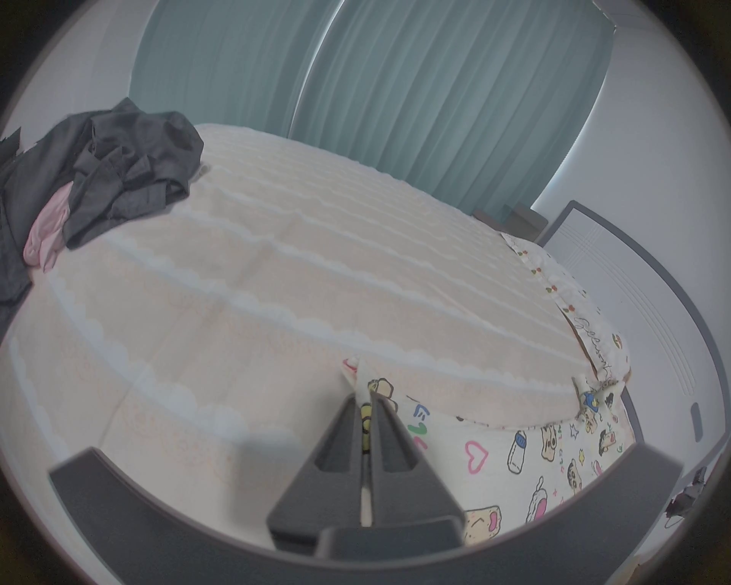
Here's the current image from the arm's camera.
[request] From the camera's point of view, how much farther is the spot at pixel (521, 177) than the spot at pixel (397, 243)? In m, please. Return JSON.
[reply] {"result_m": 0.711}
[request] For the spot at pixel (259, 171) and the spot at pixel (523, 229), whose distance to the camera is larger? Return JSON.
[reply] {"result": "spot at pixel (523, 229)"}
[request] nearer the camera? the spot at pixel (521, 229) or the spot at pixel (211, 419)
Return JSON.
[reply] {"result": "spot at pixel (211, 419)"}
[request] Where along the depth axis is the spot at pixel (480, 392), counting from the camera? In m, please. Return JSON.
[reply] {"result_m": 0.147}
